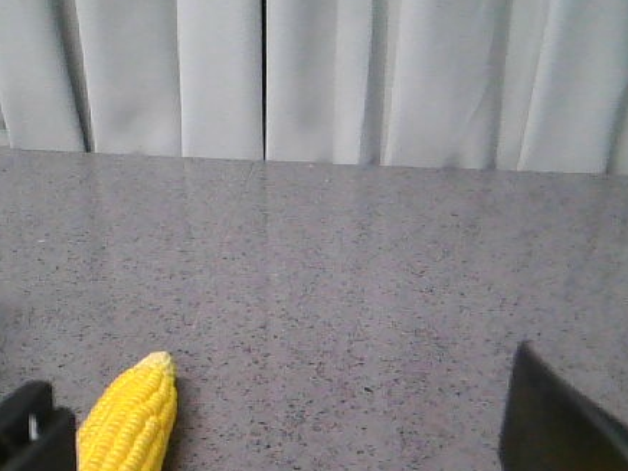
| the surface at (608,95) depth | 28 in. |
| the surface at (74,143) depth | 31 in. |
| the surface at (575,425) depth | 4 in. |
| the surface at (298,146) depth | 30 in. |
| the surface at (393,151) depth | 30 in. |
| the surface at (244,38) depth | 28 in. |
